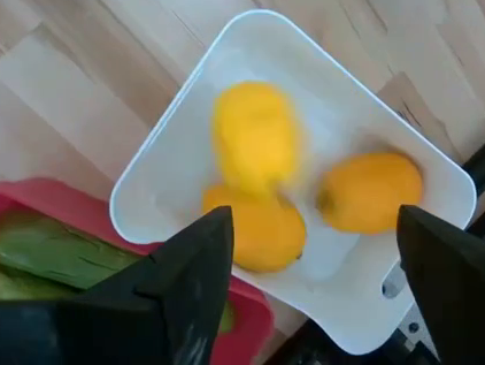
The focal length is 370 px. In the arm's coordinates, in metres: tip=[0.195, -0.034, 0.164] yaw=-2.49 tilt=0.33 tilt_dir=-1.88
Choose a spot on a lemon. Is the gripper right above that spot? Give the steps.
Lemon: pixel (255, 138)
Spot straight below the gripper: (235, 147)
Gap right in the picture ≈ 0.000 m
Gap up in the picture ≈ 0.015 m
Picture right, in the arm's axes = (cos(yaw), sin(yaw)) = (cos(-2.49), sin(-2.49)) = (-0.795, -0.606)
Picture up, in the arm's axes = (-sin(yaw), cos(yaw)) = (0.606, -0.795)
Move = gap right × picture right + gap up × picture up = 0.000 × (-0.795, -0.606) + 0.015 × (0.606, -0.795) = (0.009, -0.012) m
New position = tip + move = (0.195, -0.034) + (0.009, -0.012) = (0.204, -0.046) m
Distance to move = √(0.009² + (-0.012)²) = 0.015 m
Lined up (within 0.02 m)? 0.015 < 0.02, so yes
